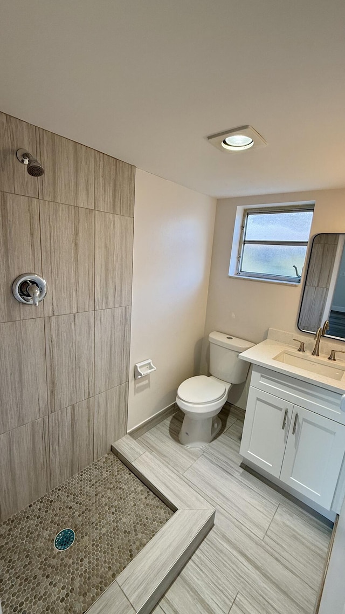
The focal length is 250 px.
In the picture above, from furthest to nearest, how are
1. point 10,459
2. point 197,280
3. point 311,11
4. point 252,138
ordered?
point 197,280 > point 10,459 > point 252,138 > point 311,11

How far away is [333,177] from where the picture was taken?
1.57 meters

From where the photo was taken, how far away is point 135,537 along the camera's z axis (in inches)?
55.2

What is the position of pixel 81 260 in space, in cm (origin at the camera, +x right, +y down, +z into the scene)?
(-54, -27, 148)

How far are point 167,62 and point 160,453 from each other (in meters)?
2.30

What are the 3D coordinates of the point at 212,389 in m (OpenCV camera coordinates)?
(0.34, 0.70, 2.16)

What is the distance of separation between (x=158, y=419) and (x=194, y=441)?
0.40m

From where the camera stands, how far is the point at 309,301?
2002 mm

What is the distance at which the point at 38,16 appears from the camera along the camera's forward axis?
61 cm

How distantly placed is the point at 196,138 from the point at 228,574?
7.16ft

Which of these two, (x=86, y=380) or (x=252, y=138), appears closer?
(x=252, y=138)

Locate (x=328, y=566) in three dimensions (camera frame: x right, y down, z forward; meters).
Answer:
(0.81, 1.35, 1.31)

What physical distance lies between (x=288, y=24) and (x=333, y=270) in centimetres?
163

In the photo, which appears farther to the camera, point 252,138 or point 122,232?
point 122,232

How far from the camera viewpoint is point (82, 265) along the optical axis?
149 centimetres

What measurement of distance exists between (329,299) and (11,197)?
83.0 inches

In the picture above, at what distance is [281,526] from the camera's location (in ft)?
5.13

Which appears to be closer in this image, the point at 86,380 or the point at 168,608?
the point at 168,608

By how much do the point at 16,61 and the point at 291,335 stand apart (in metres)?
2.22

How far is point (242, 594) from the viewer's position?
123 centimetres

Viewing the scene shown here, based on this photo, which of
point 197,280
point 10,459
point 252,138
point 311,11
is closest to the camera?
point 311,11

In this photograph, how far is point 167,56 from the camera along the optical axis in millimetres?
705

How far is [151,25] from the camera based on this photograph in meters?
0.61
